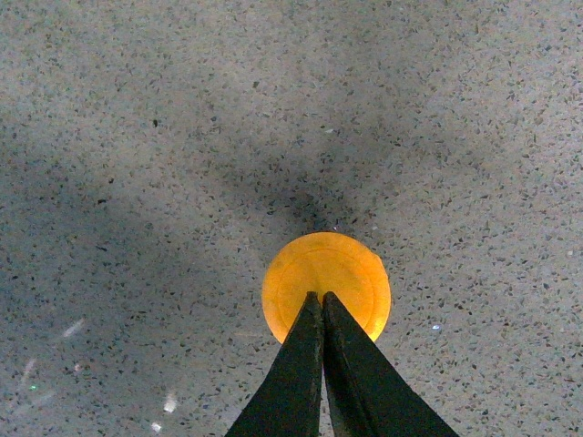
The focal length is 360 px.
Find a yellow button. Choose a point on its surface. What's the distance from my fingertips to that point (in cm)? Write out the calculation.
Where the fingertips would meet: at (320, 304), depth ≈ 10.0 cm
Yellow button: at (321, 263), depth ≈ 10.5 cm
Ahead = object depth − fingertip depth = 10.5 − 10.0 = 0.5 cm
Right of the fingertips ≈ 0.1 cm
Down from the fingertips ≈ -1.1 cm
Straight-line distance = √(ahead² + right² + down²) = √(0.5² + 0.1² + (-1.1)²) = 1.2 cm
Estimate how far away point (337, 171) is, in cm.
18.3
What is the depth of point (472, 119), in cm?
18.2
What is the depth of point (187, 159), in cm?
18.8
